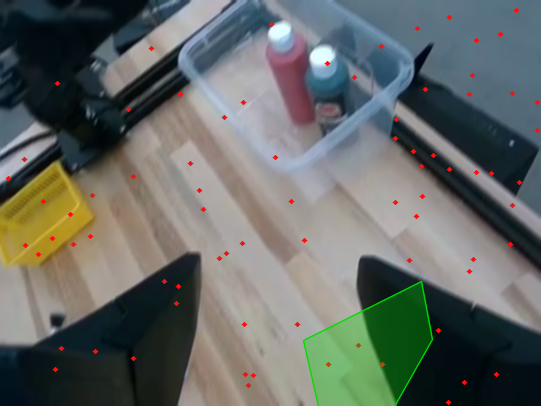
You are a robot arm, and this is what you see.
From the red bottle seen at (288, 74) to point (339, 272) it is 0.26 m.
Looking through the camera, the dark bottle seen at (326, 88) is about 0.44 m away.
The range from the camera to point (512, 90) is 1.46 m.
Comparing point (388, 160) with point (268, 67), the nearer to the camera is point (388, 160).
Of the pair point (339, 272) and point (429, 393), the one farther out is point (339, 272).
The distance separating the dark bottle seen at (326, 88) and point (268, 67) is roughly 0.24 m.
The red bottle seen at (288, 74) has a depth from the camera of 0.48 m.
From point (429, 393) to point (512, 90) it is 1.69 m.
